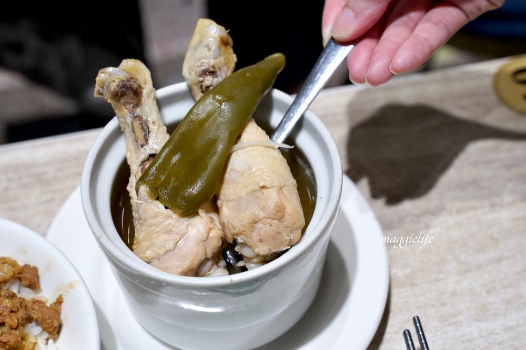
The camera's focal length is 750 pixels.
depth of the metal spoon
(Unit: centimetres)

36.7 cm

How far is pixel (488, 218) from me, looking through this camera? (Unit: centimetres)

43.0 cm

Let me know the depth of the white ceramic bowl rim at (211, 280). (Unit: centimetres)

29.8 cm

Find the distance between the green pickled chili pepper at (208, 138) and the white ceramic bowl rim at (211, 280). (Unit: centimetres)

7.0 cm

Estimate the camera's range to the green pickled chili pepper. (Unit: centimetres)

33.6 cm

